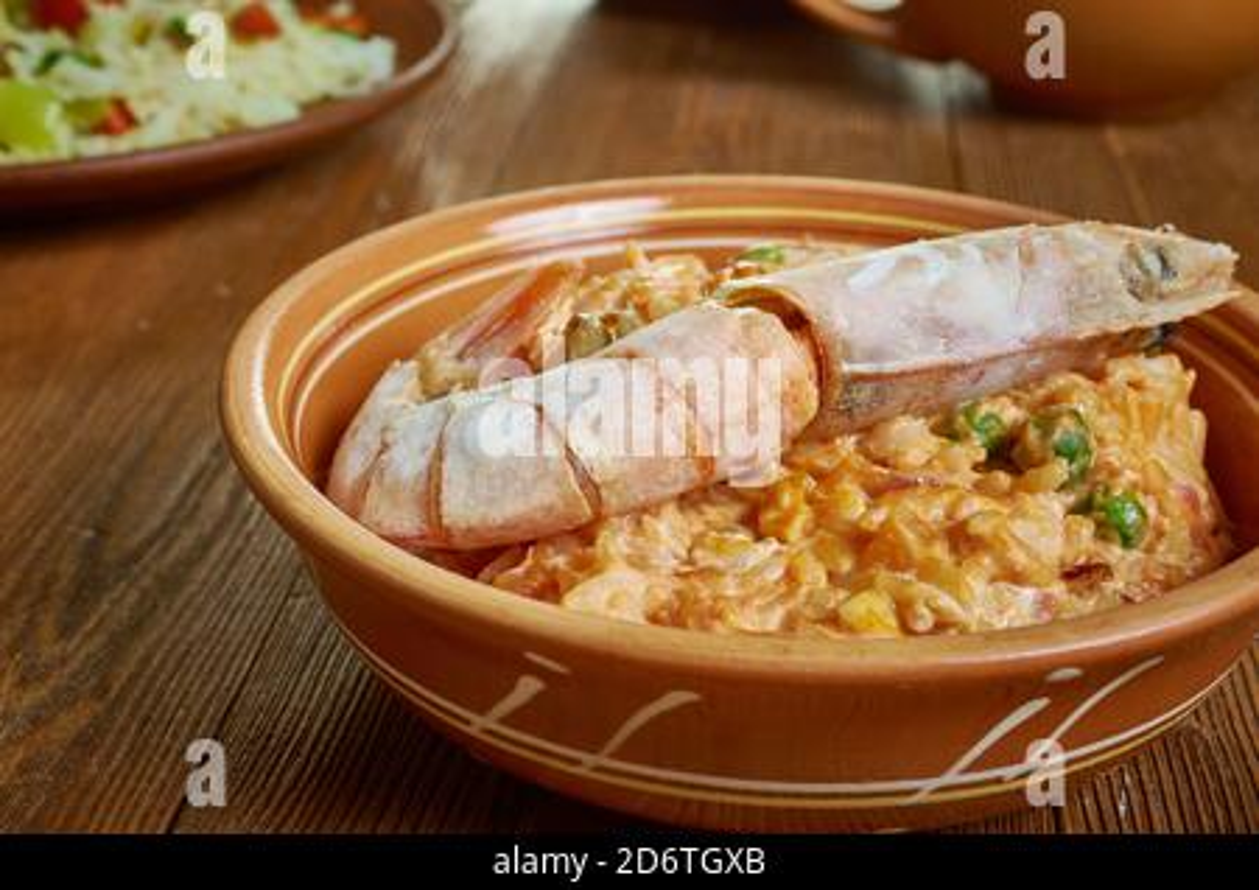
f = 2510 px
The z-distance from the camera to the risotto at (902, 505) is 0.345 meters.
